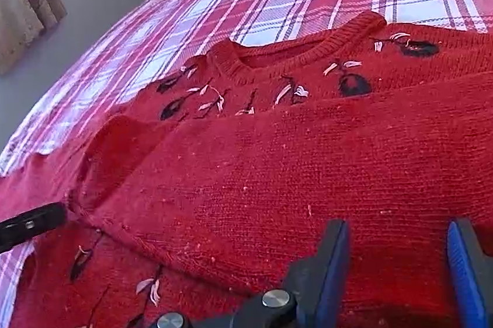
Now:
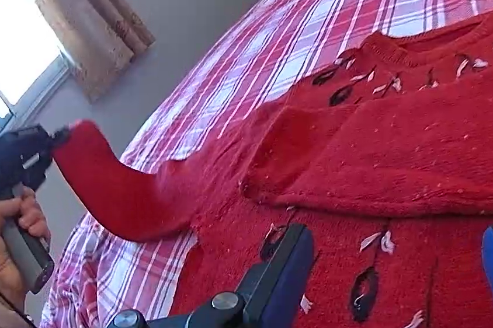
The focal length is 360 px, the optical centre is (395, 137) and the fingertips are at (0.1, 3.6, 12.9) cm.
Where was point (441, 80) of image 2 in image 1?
[258, 107]
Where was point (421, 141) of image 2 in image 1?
[207, 182]
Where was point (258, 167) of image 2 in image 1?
[80, 179]
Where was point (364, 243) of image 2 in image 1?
[139, 286]
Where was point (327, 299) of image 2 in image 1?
out of view
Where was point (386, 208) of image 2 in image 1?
[157, 254]
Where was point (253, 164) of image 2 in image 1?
[76, 177]
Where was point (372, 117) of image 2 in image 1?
[183, 140]
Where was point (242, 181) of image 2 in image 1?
[68, 192]
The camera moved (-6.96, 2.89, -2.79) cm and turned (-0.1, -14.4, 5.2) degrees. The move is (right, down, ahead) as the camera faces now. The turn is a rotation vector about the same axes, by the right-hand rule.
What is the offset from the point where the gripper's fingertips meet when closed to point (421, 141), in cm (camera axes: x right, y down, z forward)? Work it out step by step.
Match in image 1: (207, 182)
Lens distortion: too large to triangulate
Estimated depth ~ 22.8 cm
Right of the camera = (x - centre x) * depth / focal length = (421 - 395) * 22.8 / 360 = 1.6 cm
Down from the camera = (y - centre y) * depth / focal length = (141 - 137) * 22.8 / 360 = 0.3 cm
Offset = (right, down, depth) - fingertips = (1.6, 0.3, 22.8) - (0.1, 3.6, 12.9) = (1.5, -3.3, 9.9) cm
Would the fingertips close on that exact spot? no
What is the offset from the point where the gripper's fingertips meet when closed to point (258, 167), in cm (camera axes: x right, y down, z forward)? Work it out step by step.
Match in image 1: (80, 179)
Lens distortion: too large to triangulate
Estimated depth ~ 27.6 cm
Right of the camera ~ -11.1 cm
Down from the camera ~ 2.4 cm
Offset = (right, down, depth) - fingertips = (-11.1, 2.4, 27.6) - (0.1, 3.6, 12.9) = (-11.2, -1.2, 14.7) cm
Would the fingertips close on that exact spot? no
